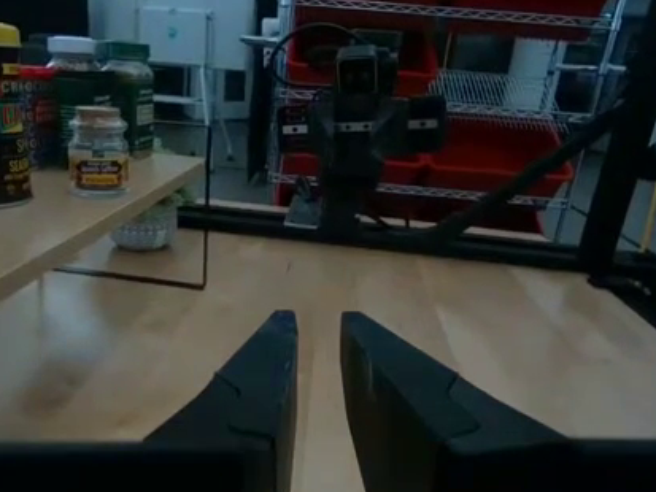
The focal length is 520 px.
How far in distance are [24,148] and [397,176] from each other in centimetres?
186.7

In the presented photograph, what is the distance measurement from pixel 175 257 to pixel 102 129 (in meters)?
0.329

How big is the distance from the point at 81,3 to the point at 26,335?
5074 millimetres

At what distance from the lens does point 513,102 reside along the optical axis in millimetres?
2350

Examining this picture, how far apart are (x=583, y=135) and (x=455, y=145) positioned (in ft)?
5.130

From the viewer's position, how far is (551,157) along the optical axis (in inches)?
28.64

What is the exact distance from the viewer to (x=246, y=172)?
4790 millimetres

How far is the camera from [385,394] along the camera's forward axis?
77 millimetres

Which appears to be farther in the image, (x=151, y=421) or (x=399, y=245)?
(x=399, y=245)

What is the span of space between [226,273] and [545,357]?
35.3 centimetres

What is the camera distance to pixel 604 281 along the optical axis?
72.9 cm

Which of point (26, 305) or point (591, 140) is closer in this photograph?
point (26, 305)

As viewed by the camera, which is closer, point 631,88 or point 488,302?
point 488,302

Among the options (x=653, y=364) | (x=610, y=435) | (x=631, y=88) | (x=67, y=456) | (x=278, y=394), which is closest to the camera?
(x=67, y=456)

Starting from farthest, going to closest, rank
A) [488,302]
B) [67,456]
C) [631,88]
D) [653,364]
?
[631,88] → [488,302] → [653,364] → [67,456]

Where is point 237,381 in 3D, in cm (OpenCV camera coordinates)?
(-1.3, 1.9, 7.2)

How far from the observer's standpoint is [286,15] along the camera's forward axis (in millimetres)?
2033

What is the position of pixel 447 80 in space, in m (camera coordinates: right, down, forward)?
(0.515, -0.730, 2.322)

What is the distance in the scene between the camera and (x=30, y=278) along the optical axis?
9.14 inches

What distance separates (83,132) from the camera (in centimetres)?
33.0

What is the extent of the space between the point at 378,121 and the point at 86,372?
1.191 ft

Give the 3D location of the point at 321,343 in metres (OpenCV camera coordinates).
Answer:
(-0.008, 0.092, 0.487)

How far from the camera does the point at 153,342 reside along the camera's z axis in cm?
44.8
